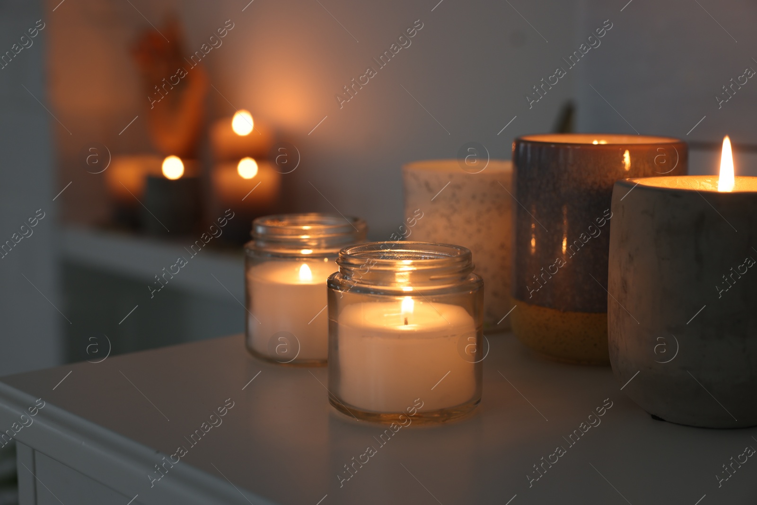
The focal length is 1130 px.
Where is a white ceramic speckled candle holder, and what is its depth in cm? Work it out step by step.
Pixel: (465, 221)
Opposite edges: (432, 160), (509, 327)
Size in the image = sqrt((509 - 432)^2 + (327 - 160)^2) = 184 px
Actual size: about 8.9 cm
Depth = focal length * actual size / size in the image = 1130 * 8.9 / 184 = 54.7 cm
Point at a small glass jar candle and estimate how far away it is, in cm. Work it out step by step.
Pixel: (404, 332)
Opposite edges: (401, 421), (406, 242)
Size in the image = sqrt((406 - 401)^2 + (421 - 242)^2) = 179 px
Actual size: about 7.1 cm
Depth = focal length * actual size / size in the image = 1130 * 7.1 / 179 = 44.8 cm
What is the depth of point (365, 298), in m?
0.45
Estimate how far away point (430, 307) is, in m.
0.45
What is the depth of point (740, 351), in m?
0.42
